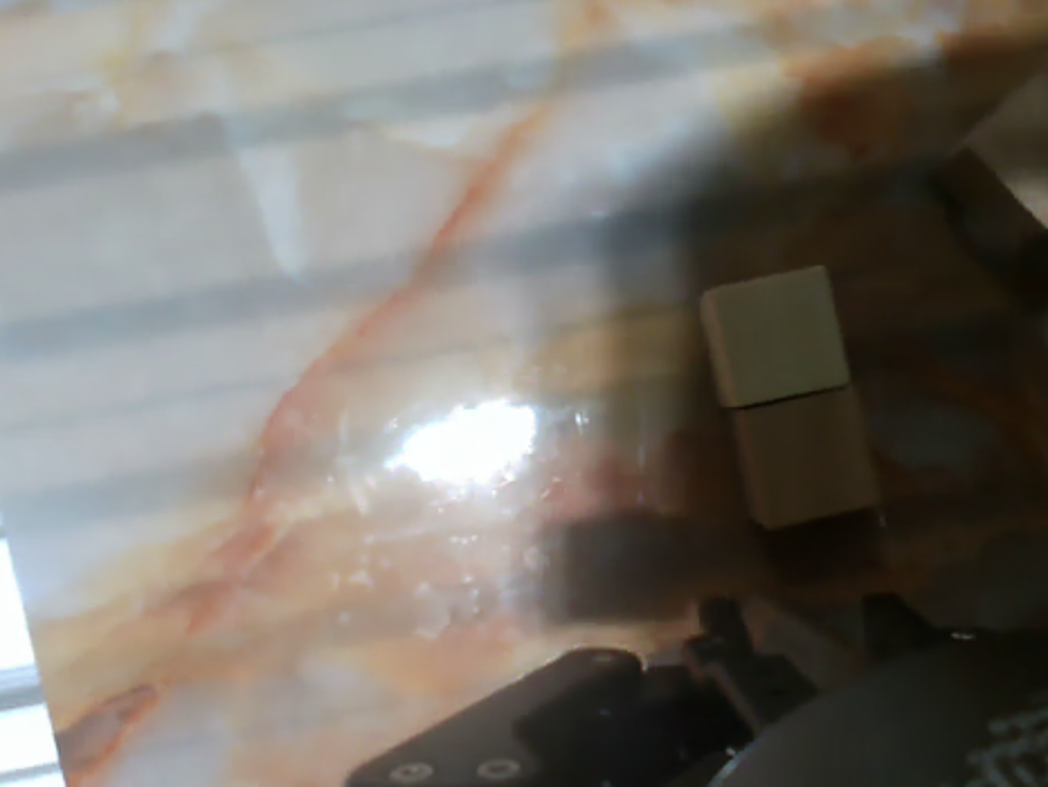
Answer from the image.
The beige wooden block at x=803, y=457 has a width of 0.03 m.
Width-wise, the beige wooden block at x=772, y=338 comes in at 0.03 m.
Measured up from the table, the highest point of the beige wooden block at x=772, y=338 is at 0.03 m.
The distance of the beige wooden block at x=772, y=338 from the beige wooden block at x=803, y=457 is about 0.03 m.
